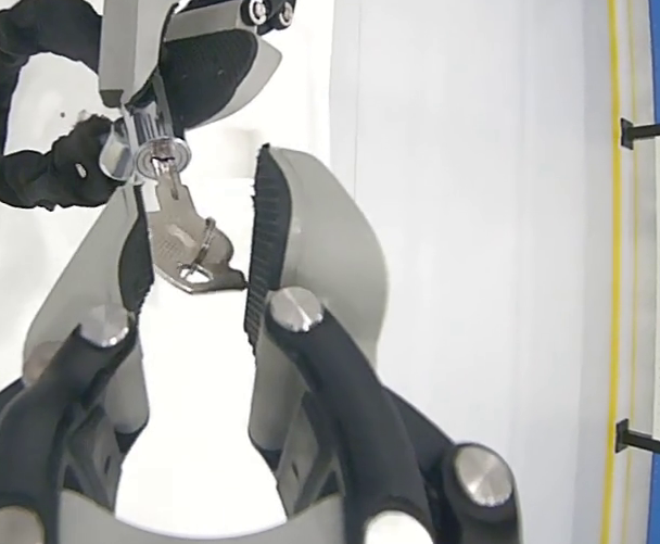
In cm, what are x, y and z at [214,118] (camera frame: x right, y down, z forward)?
(-3.9, -5.1, 16.5)

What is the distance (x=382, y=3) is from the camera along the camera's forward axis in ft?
5.033

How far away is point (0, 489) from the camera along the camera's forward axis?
0.060m

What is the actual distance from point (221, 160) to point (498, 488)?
436 mm

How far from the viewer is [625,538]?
3050mm

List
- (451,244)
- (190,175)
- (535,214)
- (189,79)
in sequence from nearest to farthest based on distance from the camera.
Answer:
(189,79), (190,175), (451,244), (535,214)

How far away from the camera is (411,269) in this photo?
1.722 metres

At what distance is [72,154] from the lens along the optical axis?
0.179 meters

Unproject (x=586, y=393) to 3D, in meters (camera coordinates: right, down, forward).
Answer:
(1.155, 0.546, 2.678)

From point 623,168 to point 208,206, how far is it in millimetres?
2873

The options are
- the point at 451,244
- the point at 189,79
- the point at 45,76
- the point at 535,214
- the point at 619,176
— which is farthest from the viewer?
the point at 619,176

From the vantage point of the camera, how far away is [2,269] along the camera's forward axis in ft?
1.225

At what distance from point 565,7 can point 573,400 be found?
1761 mm

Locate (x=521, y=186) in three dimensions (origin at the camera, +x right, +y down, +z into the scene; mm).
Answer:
(738, -341, 2153)

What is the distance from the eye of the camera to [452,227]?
1856mm

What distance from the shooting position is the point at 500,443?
2170 mm

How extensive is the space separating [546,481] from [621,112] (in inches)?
71.52

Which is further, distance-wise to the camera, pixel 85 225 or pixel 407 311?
pixel 407 311

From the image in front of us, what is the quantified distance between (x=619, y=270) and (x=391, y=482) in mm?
3100

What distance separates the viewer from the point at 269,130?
507 millimetres

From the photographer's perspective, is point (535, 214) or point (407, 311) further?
point (535, 214)

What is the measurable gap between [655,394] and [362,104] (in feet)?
7.648

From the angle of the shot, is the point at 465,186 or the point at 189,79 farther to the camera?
the point at 465,186
